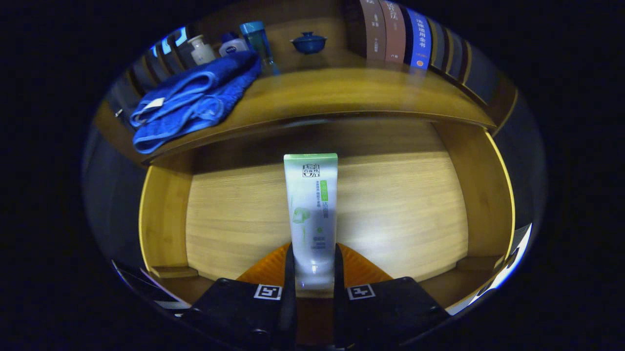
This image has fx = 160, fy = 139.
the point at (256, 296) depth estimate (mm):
54
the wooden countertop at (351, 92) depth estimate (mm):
125
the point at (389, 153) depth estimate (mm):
230
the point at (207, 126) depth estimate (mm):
126
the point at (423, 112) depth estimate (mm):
107
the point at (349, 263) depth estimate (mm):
100
